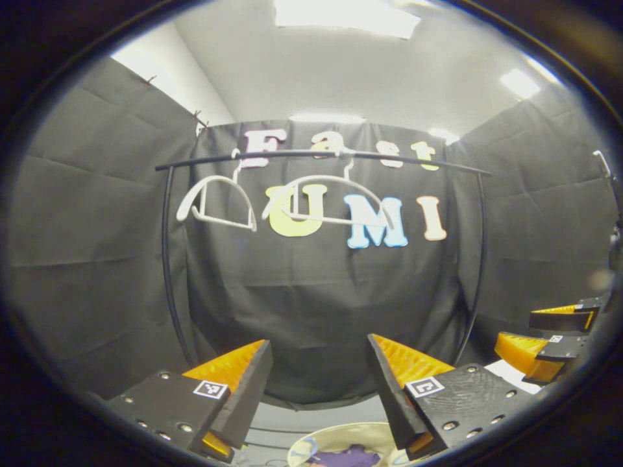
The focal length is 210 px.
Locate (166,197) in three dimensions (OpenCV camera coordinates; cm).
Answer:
(-37.8, -10.8, 43.9)

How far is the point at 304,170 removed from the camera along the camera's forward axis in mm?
1130

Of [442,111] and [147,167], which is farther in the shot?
[442,111]

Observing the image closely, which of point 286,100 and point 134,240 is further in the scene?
point 286,100

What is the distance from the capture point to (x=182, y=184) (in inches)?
41.32

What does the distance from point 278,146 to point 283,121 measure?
0.836 ft

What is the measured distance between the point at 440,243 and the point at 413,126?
2.444 meters

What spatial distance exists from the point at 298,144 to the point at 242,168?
1.253 feet

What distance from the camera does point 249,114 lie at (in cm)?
251.7

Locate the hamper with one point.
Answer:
[327,436]

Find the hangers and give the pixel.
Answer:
[327, 202]

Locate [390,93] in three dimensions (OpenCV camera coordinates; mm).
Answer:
(953, -1923, 1828)

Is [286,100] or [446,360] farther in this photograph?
[286,100]

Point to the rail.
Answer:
[314, 152]

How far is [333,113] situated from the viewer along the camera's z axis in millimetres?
2481

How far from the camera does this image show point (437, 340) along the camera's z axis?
2.563ft

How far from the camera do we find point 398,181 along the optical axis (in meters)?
1.036

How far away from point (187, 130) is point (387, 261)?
5.045ft

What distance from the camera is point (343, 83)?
1.829m

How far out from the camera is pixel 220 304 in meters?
0.931
